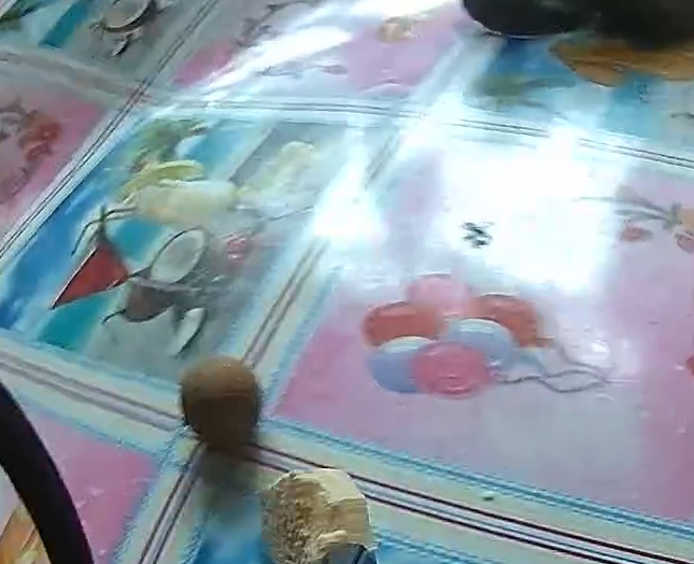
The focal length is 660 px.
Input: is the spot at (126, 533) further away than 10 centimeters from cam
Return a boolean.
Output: True
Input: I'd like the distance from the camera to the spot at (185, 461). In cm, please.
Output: Around 16.5 centimeters.
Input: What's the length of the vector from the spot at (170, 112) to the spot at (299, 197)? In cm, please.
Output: Around 10.8 centimeters.
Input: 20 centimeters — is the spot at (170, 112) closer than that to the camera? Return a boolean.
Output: False
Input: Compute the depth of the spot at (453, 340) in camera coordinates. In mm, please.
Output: Around 173 millimeters.
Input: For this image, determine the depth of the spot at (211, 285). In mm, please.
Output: Around 208 millimeters.
